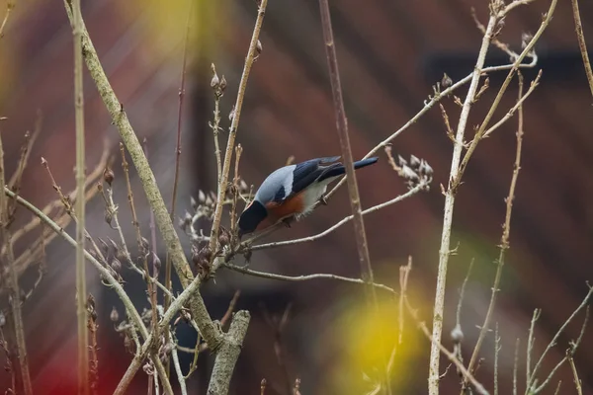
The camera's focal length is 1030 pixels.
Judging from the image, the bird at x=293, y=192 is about 145 mm long.
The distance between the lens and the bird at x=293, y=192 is 946 mm.
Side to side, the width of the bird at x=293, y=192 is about 50 mm.
